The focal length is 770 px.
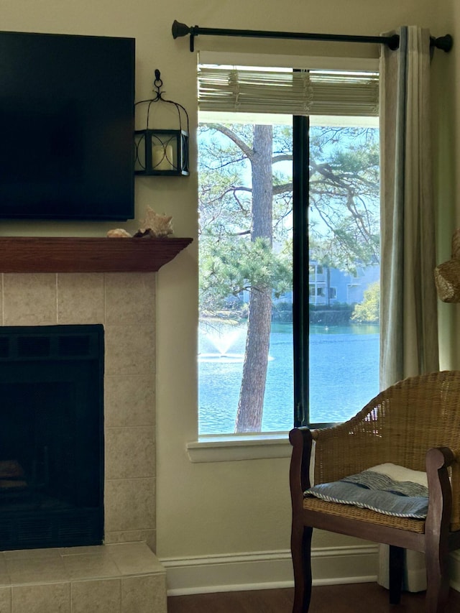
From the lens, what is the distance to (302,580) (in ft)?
8.83

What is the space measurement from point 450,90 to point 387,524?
1.93 m

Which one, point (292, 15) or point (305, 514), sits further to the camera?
point (292, 15)

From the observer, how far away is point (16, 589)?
2688mm

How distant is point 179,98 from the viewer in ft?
10.6

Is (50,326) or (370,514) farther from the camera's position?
(50,326)

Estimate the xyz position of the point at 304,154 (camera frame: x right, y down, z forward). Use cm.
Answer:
(33, -67, 339)

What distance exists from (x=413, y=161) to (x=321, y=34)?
26.5 inches

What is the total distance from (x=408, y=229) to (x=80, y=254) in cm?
135

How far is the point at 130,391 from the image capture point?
10.4ft

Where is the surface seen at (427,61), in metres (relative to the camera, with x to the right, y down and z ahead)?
(0.84, -1.04, 3.26)

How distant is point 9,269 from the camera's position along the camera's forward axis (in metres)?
2.99

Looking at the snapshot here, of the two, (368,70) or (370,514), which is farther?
(368,70)

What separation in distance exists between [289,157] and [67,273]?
1.10 metres

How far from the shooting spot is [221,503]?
10.7 feet

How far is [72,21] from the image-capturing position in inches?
123

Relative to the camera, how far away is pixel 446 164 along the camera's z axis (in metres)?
3.41

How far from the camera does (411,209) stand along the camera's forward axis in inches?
127

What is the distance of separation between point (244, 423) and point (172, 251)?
2.85ft

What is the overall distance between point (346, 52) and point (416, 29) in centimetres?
31

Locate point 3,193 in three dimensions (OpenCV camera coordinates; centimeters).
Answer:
(-88, -44, 300)
